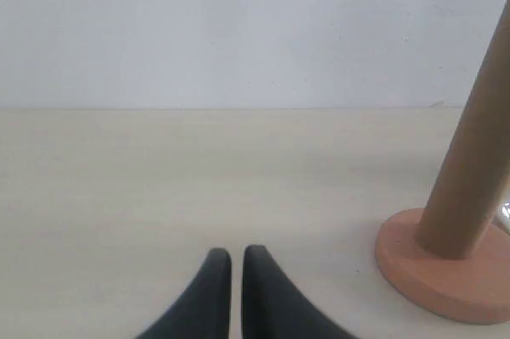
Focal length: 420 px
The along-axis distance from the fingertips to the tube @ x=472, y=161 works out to 19.5 centimeters.
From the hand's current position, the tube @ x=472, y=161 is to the right.
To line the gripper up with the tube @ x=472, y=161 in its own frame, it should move 17.1 centimeters to the right and 2.1 centimeters down.
